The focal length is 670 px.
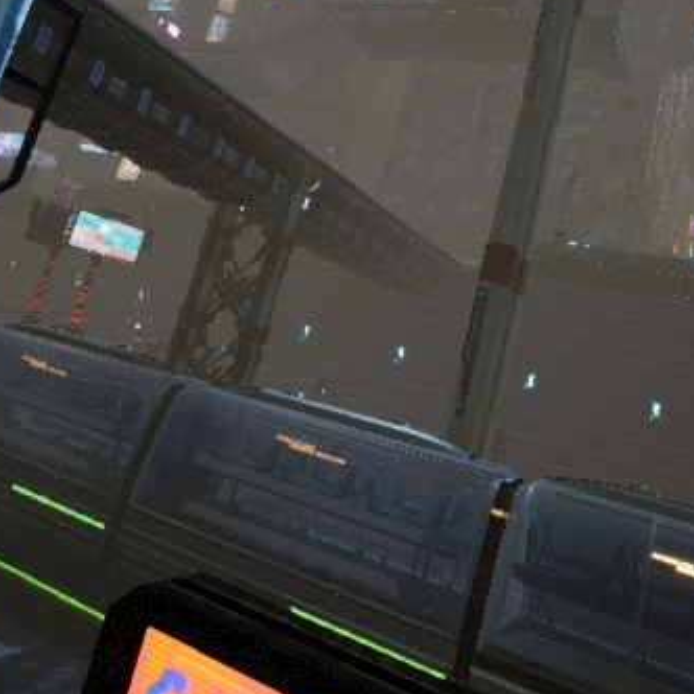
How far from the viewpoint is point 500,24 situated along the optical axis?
34.3 meters

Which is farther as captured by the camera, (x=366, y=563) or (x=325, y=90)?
(x=325, y=90)

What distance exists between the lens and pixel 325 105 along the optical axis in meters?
52.9

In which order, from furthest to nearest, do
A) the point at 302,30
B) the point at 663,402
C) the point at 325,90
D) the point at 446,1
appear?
the point at 325,90
the point at 302,30
the point at 446,1
the point at 663,402

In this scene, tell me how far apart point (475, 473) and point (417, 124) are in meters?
33.6

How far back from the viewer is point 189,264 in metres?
41.0

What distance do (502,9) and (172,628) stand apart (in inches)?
1471

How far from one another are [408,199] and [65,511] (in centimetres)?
3327

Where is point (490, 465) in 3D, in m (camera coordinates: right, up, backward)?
(6.23, -4.85, -28.98)

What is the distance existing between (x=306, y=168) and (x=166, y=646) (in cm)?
1939

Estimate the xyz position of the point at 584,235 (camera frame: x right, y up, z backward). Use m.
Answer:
(15.09, 7.13, -40.27)

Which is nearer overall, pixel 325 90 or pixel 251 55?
pixel 251 55

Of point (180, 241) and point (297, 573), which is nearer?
point (297, 573)

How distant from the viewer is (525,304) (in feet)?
99.2

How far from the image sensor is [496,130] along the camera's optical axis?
4286 cm

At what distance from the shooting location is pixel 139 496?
640 inches

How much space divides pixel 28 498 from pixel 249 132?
10629 mm

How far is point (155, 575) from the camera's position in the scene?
51.1ft

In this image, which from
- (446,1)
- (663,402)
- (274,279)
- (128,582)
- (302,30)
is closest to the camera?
(128,582)

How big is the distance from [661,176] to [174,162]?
39.7 meters

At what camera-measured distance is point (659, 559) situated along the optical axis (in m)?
10.8

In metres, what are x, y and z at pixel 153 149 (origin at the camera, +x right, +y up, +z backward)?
(-4.84, 5.12, -17.27)

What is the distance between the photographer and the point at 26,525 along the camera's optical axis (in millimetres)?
17710
